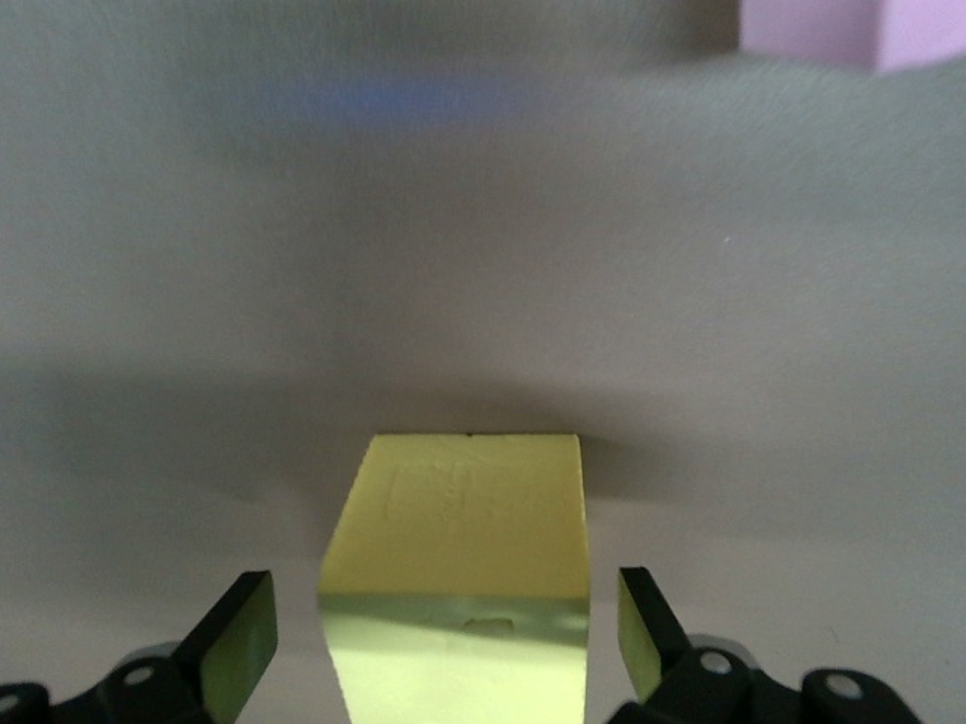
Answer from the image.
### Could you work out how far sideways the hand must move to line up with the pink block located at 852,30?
About 5.8 cm to the right.

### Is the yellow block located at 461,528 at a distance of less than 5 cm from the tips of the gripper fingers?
Yes

